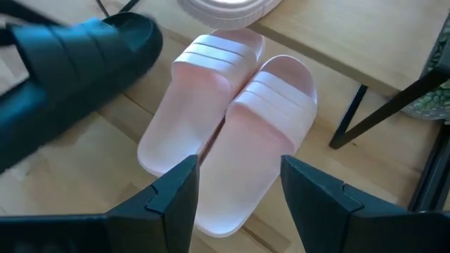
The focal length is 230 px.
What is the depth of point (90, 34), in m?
0.179
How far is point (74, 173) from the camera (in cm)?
30.6
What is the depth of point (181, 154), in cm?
28.0
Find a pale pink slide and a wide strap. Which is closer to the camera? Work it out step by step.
Pale pink slide: pixel (223, 14), depth ≈ 17.1 cm
Wide strap: pixel (269, 97), depth ≈ 26.8 cm
Compare the depths: 17.1 < 26.8
Closer: pale pink slide
